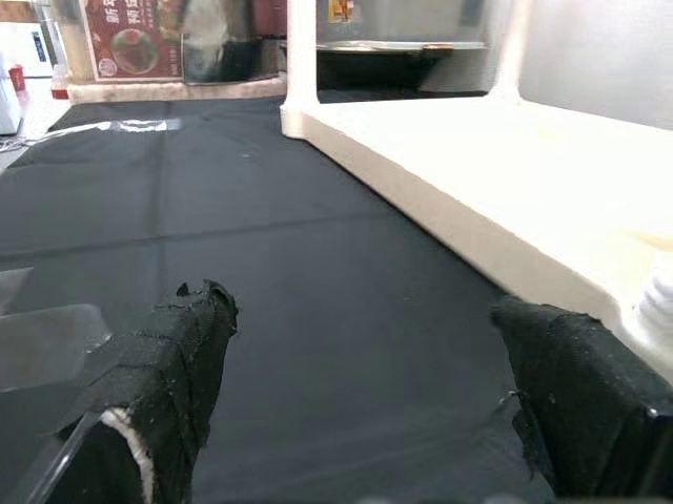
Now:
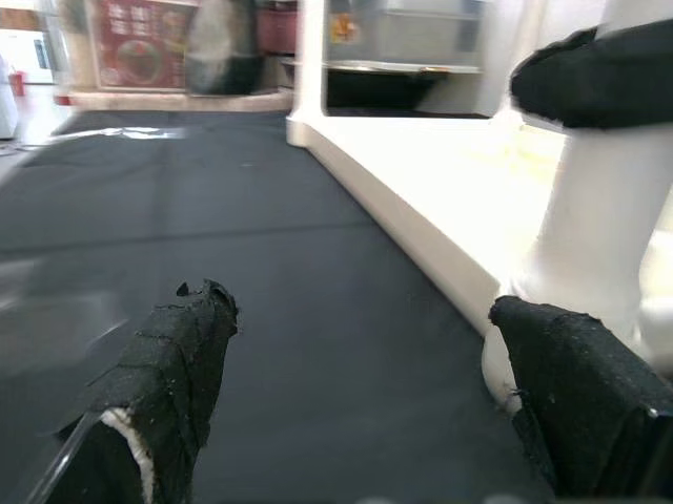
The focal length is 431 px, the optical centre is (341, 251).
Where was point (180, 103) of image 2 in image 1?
[177, 92]
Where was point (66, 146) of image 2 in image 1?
[63, 141]
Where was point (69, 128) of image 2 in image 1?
[67, 123]
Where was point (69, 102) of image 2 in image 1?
[67, 95]
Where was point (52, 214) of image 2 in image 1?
[48, 216]
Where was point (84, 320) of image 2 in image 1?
[80, 329]
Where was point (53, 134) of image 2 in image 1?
[51, 130]
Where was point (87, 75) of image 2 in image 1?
[83, 66]
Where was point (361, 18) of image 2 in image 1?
out of view
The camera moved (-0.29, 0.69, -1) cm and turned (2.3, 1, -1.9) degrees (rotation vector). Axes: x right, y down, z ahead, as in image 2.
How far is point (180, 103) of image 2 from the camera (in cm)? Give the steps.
Same point in image 1: (177, 92)
Lens distortion: small
With the camera's turn undone = (177, 92) rotated by (-2.3, -1, 1.9) degrees = (176, 105)
Disparity in x = 176 - 180 = -4 px, too small to triangulate
Estimated depth ~ 95.7 cm
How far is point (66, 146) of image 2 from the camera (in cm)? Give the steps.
Same point in image 1: (63, 141)
Lens distortion: small
With the camera's turn undone = (63, 141) rotated by (-2.3, -1, 1.9) degrees = (59, 149)
Disparity in x = 59 - 66 = -7 px, too small to triangulate
Estimated depth ~ 48.5 cm
